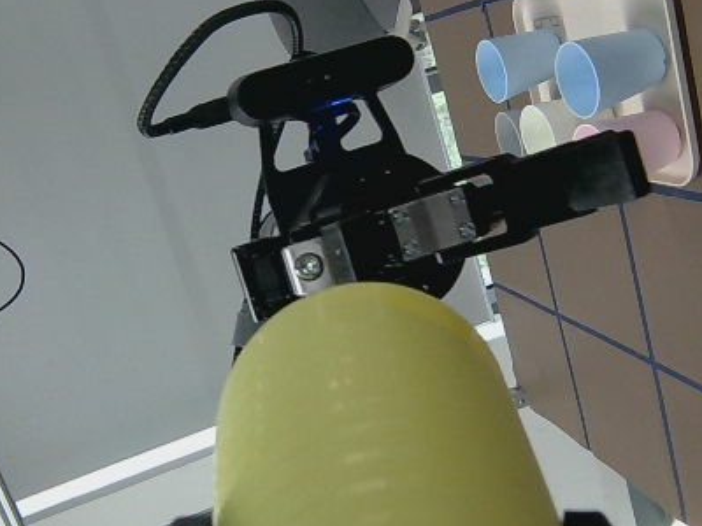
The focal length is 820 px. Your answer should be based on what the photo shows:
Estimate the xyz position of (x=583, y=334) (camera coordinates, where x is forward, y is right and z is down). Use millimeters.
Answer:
(1192, 336, 103)

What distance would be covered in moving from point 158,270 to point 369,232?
2.276 meters

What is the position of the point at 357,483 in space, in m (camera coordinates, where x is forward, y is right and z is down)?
(0.127, 0.001, 0.034)

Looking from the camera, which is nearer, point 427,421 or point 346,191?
point 427,421

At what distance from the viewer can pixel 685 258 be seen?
34.75 inches

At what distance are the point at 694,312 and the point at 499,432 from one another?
836mm

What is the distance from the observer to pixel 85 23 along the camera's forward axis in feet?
7.554

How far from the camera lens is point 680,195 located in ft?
2.802

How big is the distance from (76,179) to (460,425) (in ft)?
7.964

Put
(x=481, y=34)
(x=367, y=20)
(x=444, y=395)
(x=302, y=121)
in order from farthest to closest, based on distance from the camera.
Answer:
(x=367, y=20)
(x=481, y=34)
(x=302, y=121)
(x=444, y=395)

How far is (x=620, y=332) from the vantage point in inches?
42.46

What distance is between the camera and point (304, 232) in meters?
0.303

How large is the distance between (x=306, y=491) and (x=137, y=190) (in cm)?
240.8

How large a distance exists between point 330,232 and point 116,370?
2.402 m

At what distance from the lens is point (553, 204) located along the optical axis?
0.321 meters

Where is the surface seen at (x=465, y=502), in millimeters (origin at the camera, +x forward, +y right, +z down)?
(124, 17, 36)

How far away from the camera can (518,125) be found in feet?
3.223

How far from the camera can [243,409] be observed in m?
0.163

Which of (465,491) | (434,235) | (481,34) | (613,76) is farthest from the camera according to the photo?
(481,34)

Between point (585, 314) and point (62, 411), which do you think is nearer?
point (585, 314)

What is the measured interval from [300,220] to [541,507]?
204mm

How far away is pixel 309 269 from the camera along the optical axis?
0.298 metres

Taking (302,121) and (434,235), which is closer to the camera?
(434,235)
